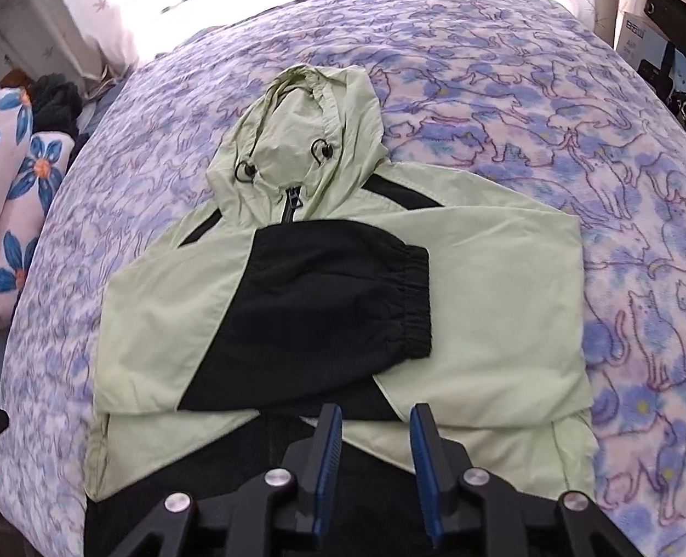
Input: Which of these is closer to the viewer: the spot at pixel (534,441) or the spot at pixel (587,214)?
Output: spot at pixel (534,441)
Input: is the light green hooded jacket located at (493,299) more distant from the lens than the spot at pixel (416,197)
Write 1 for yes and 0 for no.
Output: 0
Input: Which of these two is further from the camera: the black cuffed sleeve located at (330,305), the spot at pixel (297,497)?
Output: black cuffed sleeve located at (330,305)
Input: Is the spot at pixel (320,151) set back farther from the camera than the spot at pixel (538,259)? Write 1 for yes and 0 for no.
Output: 1
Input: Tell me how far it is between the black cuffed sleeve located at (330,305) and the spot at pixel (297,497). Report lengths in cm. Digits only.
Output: 23.9
